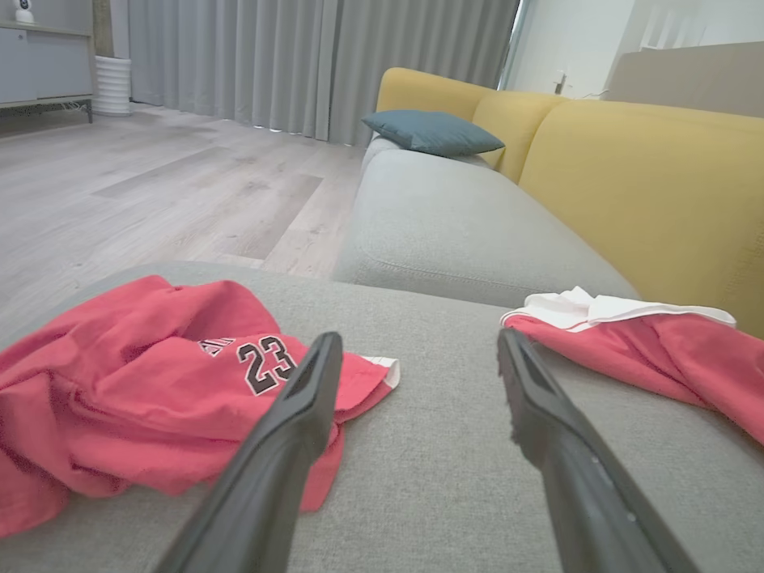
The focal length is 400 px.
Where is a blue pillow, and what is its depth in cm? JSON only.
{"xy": [433, 132], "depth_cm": 160.5}
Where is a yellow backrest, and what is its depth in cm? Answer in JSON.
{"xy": [749, 215], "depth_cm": 59.8}
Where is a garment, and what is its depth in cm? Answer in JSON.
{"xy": [123, 399], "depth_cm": 18.4}
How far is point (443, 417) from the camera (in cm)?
28.2
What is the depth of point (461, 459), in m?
0.25
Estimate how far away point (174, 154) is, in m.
2.12
